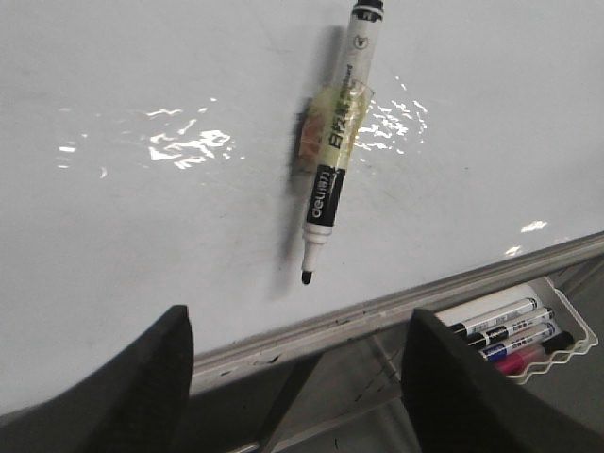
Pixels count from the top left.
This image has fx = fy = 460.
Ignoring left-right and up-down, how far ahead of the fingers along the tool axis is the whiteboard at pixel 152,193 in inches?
3.8

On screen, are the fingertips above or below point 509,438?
above

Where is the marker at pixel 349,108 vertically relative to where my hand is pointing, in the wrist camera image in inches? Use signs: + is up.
1.6

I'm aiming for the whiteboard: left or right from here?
left

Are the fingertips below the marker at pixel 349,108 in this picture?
yes

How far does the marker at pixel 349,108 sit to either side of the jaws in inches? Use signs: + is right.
0.9

